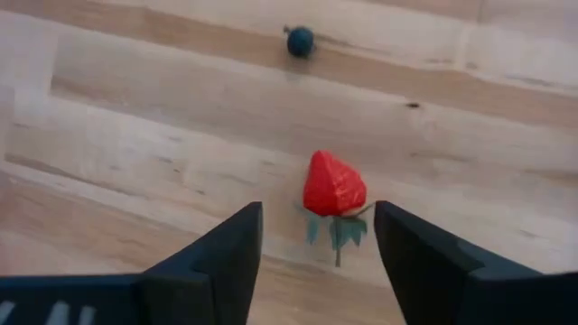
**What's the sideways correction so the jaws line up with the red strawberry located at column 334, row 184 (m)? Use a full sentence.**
Compared with the fingertips, the red strawberry located at column 334, row 184 sits off to the side by 0.008 m right.

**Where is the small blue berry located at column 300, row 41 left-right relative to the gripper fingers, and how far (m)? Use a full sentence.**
For the fingers to line up with the small blue berry located at column 300, row 41, the hand should shift 0.008 m left.

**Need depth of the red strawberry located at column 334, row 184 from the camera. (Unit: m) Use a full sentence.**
Looking through the camera, the red strawberry located at column 334, row 184 is about 0.137 m away.

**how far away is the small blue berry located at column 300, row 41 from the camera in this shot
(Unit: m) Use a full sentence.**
The image puts the small blue berry located at column 300, row 41 at a depth of 0.152 m.

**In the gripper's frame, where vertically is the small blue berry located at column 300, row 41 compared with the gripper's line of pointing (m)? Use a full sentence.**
Viewed through the wrist-mounted camera, the small blue berry located at column 300, row 41 is displaced vertically from the gripper's boresight by 0.062 m up.

